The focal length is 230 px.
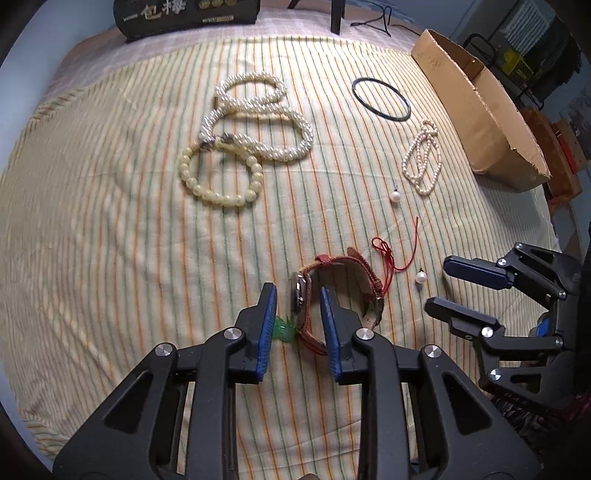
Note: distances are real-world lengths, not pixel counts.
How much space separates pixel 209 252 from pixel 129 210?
7.2cm

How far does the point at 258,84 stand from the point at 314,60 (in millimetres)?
83

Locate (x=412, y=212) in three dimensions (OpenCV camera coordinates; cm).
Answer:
(9.3, -1.6, 16.6)

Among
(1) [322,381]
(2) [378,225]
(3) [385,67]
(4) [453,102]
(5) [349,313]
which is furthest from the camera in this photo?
(3) [385,67]

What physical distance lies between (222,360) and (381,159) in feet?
0.59

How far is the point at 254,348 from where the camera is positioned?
0.07 metres

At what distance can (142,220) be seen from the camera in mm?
131

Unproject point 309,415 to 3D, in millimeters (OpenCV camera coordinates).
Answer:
(9, 121, 115)

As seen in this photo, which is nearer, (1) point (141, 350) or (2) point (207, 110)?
(1) point (141, 350)

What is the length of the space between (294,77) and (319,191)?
13.3cm

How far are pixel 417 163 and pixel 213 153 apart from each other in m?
0.18

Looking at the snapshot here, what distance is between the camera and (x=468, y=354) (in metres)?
0.14

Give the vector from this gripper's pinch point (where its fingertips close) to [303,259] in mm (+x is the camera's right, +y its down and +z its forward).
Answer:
(5, -18, 12)

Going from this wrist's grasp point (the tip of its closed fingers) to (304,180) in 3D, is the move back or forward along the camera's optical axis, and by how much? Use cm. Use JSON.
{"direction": "forward", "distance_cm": 2.7}

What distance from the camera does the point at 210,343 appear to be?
0.07m

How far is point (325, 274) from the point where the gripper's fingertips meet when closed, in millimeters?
24

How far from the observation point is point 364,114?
18.7 centimetres

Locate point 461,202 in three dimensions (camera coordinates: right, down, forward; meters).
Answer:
(0.163, -0.030, 0.180)

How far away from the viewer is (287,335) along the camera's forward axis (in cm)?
12.9

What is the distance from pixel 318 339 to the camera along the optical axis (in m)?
0.13

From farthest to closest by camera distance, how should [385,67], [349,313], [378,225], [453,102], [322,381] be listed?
[385,67]
[453,102]
[378,225]
[322,381]
[349,313]

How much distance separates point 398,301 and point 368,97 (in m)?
0.20

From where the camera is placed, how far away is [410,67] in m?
0.24

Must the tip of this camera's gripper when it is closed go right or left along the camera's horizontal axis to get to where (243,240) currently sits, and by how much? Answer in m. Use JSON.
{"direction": "left", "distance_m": 0.033}

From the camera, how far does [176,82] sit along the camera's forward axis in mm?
169

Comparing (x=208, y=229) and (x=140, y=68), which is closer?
(x=208, y=229)
